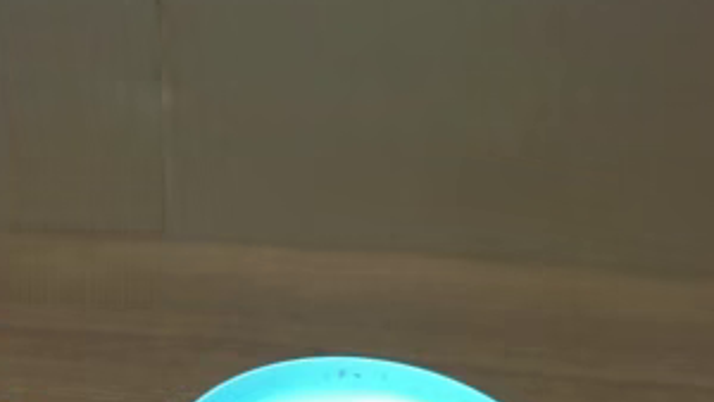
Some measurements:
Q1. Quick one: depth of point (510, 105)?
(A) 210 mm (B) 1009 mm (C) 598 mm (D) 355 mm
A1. (C)

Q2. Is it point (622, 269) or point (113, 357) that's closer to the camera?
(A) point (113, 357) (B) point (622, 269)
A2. (A)

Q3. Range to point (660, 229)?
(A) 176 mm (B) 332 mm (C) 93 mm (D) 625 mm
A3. (D)

